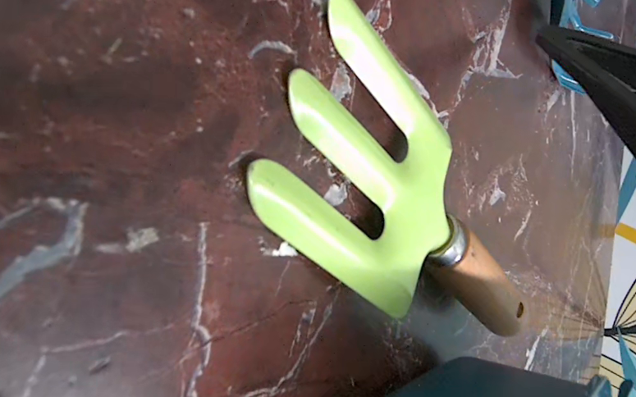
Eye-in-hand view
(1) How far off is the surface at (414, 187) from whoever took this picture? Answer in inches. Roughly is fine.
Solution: Its depth is about 8 in.
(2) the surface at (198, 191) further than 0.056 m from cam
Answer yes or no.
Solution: Yes.
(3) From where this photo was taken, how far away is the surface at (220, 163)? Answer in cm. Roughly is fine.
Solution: 13 cm from the camera.
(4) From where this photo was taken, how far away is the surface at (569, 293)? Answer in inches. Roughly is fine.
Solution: Estimated at 20 in.
